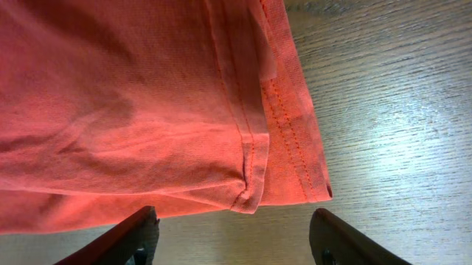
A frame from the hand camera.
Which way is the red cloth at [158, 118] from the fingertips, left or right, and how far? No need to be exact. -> left 4 cm
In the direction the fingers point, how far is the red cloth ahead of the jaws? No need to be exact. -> 4 cm
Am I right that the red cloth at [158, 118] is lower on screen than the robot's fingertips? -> no
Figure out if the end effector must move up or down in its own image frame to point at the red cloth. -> up
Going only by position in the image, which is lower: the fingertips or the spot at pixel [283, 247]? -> the spot at pixel [283, 247]
